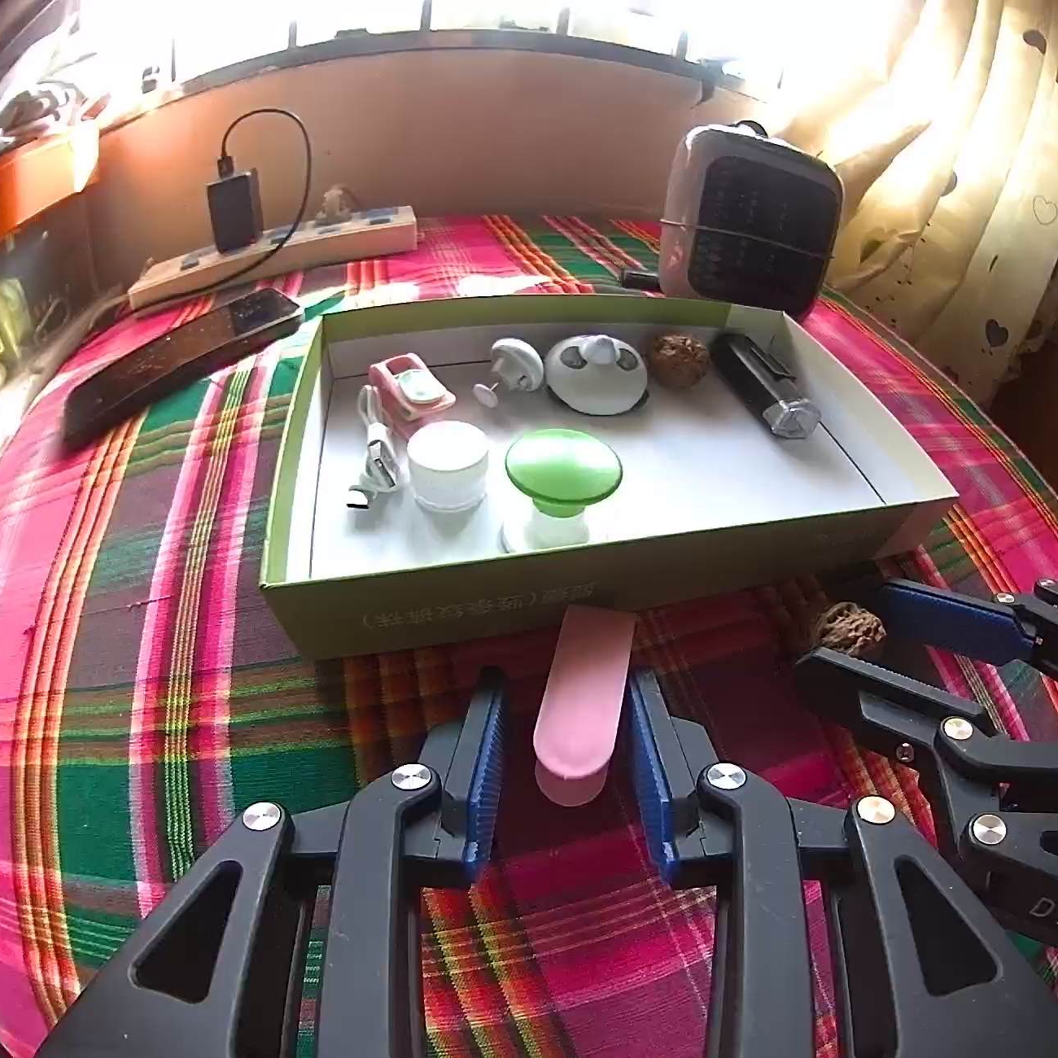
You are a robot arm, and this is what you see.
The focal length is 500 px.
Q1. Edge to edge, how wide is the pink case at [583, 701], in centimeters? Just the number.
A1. 1.7

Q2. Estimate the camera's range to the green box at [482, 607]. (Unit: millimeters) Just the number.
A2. 123

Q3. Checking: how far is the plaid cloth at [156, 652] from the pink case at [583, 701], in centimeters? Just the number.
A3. 13.4

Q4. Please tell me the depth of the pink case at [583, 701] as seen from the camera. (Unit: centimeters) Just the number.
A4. 10.5

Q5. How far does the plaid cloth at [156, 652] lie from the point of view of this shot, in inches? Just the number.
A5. 4.7

